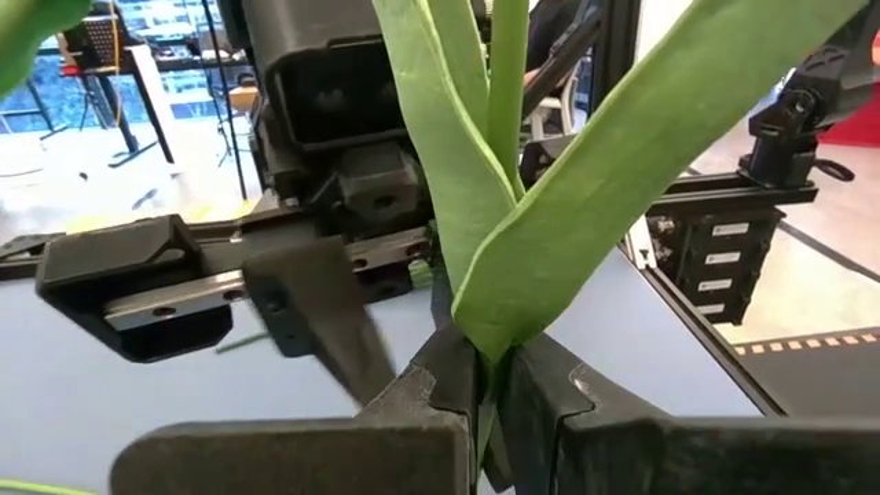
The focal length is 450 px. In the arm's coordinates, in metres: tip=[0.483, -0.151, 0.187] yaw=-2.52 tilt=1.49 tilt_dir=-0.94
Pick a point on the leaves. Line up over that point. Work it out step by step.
Leaves: at (481, 337)
Where the gripper would land: (485, 329)
Error right in the image ≈ -0.003 m
Error up in the image ≈ -0.021 m
Image right, in the arm's axes = (cos(yaw), sin(yaw)) = (cos(-2.52), sin(-2.52)) = (-0.813, -0.582)
Image up, in the arm's axes = (-sin(yaw), cos(yaw)) = (0.582, -0.813)
Move = error right × image right + error up × image up = -0.003 × (-0.813, -0.582) + (-0.021) × (0.582, -0.813) = (-0.010, 0.019) m
Target = tip + move = (0.483, -0.151) + (-0.010, 0.019) = (0.473, -0.132) m
Length of the move = √((-0.010)² + 0.019²) = 0.021 m
Lined up before the move (within 0.02 m)? 0.021 ≥ 0.02, so no
